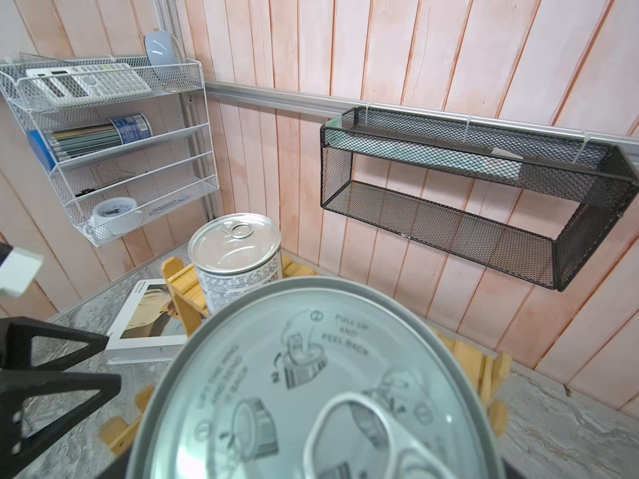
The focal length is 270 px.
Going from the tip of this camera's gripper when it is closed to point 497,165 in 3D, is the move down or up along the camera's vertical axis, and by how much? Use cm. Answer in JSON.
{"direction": "up", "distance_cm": 12.8}

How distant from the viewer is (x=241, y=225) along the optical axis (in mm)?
241

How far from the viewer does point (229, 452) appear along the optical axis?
0.06 meters

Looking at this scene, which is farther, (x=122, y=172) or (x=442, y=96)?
(x=122, y=172)

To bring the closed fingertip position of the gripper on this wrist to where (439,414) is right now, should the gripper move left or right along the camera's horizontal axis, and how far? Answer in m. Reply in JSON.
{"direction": "right", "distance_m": 0.033}

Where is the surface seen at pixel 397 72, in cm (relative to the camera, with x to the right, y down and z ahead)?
(12.6, -25.2, 43.5)

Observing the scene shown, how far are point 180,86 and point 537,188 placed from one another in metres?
0.66

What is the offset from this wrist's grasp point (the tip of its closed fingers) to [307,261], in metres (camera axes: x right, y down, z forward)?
(-0.033, 0.008, 0.670)

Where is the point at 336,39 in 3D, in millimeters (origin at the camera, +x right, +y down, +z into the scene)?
(28, -323, 460)

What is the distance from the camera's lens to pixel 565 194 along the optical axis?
0.941ft

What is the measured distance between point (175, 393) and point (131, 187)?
71.7cm

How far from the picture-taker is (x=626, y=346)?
423mm

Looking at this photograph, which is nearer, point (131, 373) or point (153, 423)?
point (153, 423)

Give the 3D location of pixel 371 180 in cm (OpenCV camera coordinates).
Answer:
(10.5, -11.4, 55.4)

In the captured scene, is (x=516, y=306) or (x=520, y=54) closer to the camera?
(x=520, y=54)

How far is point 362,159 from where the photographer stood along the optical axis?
549mm

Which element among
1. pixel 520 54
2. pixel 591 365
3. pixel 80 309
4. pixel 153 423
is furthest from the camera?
pixel 80 309

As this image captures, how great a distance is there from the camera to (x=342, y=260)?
2.297ft

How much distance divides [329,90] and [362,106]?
88mm

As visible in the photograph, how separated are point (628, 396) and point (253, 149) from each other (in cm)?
83.9

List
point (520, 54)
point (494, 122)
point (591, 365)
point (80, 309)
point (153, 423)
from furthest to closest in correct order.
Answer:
point (80, 309) > point (591, 365) > point (494, 122) > point (520, 54) > point (153, 423)

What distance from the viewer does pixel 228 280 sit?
19.9 centimetres

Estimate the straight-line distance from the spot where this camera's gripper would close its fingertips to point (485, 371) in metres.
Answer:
0.18

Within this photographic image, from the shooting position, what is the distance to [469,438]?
0.07 meters

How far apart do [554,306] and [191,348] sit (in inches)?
22.60

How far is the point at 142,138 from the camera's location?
56.6 centimetres

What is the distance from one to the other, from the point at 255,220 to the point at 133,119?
50.9 cm
